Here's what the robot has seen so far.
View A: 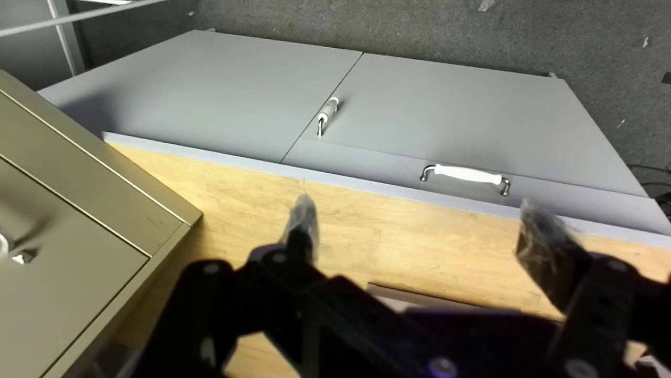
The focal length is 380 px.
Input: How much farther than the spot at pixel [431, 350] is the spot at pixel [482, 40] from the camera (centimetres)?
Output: 107.4 cm
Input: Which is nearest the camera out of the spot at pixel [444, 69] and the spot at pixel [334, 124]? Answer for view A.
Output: the spot at pixel [334, 124]
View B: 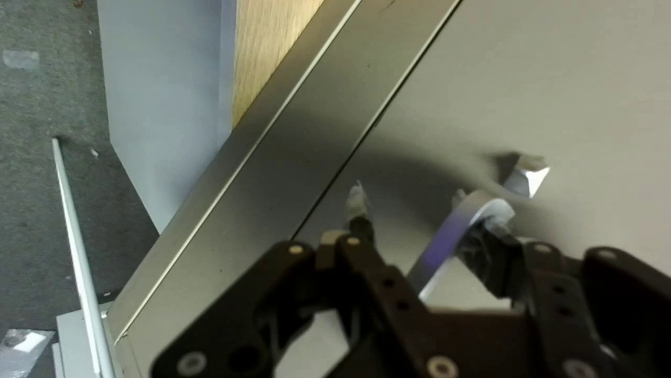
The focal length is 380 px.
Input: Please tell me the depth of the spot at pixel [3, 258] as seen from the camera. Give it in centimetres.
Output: 101.7 cm
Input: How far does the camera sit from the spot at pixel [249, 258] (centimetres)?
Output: 25.8 cm
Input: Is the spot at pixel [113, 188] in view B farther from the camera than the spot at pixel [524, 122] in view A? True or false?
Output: true
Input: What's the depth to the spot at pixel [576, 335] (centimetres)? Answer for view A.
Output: 7.8 cm
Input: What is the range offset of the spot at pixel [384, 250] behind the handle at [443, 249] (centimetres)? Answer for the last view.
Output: 5.1 cm
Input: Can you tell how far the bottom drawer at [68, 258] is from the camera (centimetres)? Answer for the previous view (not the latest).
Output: 48.7 cm
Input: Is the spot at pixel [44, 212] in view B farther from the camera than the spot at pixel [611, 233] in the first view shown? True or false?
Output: true
